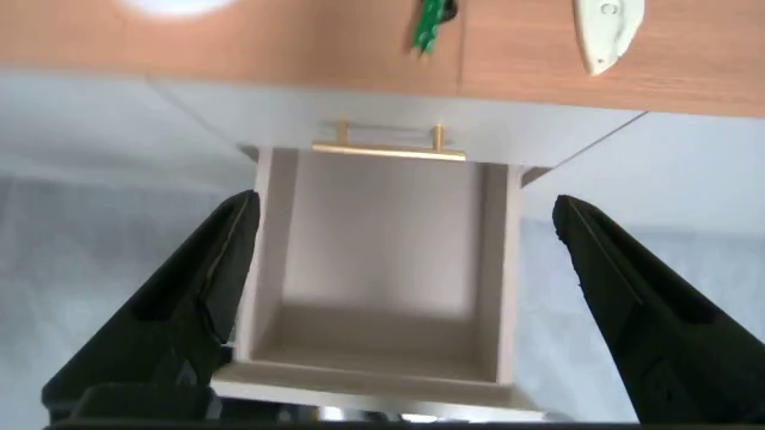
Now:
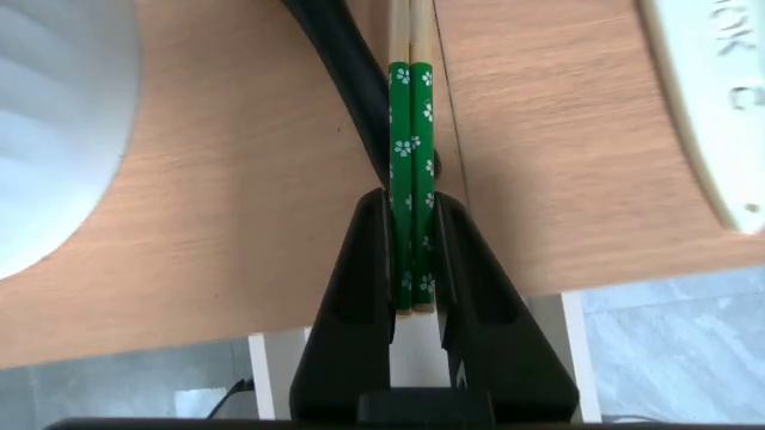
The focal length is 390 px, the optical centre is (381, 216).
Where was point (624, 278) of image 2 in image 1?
[532, 90]
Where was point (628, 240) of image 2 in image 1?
[538, 72]
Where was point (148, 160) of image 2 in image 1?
out of view
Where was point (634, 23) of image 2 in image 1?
out of view
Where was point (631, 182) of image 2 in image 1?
[546, 43]
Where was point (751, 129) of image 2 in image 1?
[608, 24]
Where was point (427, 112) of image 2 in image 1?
out of view
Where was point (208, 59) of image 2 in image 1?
out of view
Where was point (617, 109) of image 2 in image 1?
[547, 6]
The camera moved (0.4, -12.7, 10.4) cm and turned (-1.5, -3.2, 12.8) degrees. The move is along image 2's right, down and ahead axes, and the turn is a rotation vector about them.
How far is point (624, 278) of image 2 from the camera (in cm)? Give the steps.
In image 1: (532, 90)
Lens distortion: small
With the camera's turn undone = (532, 90) rotated by (1.5, 3.2, -12.8) degrees = (525, 42)
Disparity in y = 42 - 278 = -236 px
Pixels from centre = 42 - 216 = -174 px
Depth = (focal length * move down - pixels from centre * move ahead) / disparity = (390 * (-12.7) - (-174) * 10.4) / (-236) = (-4953 - (-1809.6)) / (-236) = -3143.4 / (-236) = 13.3 cm
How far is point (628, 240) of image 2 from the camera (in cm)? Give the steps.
In image 1: (538, 72)
Lens distortion: small
With the camera's turn undone = (538, 72) rotated by (1.5, 3.2, -12.8) degrees = (527, 22)
Disparity in y = 22 - 240 = -218 px
Pixels from centre = 22 - 216 = -194 px
Depth = (focal length * move down - pixels from centre * move ahead) / disparity = (390 * (-12.7) - (-194) * 10.4) / (-218) = (-4953 - (-2017.6)) / (-218) = -2935.4 / (-218) = 13.5 cm
